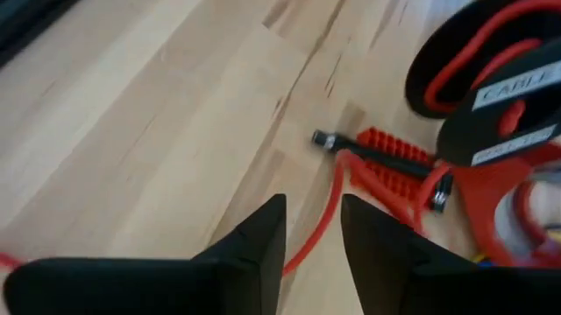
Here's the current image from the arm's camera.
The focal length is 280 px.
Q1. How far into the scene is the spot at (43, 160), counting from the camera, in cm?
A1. approx. 14.4 cm

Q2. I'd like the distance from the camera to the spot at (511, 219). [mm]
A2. approx. 237 mm

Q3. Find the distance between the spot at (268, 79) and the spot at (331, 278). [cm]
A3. approx. 14.4 cm

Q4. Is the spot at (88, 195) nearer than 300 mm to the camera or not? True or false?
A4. true

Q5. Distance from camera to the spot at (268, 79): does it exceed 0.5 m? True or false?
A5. false

